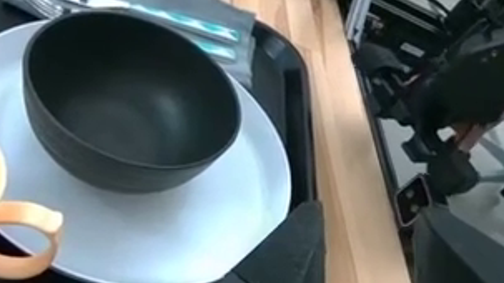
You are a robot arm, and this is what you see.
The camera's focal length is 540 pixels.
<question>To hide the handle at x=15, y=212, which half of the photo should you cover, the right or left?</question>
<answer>left</answer>
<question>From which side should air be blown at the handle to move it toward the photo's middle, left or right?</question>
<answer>left</answer>
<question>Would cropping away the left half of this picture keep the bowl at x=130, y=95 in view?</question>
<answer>no</answer>
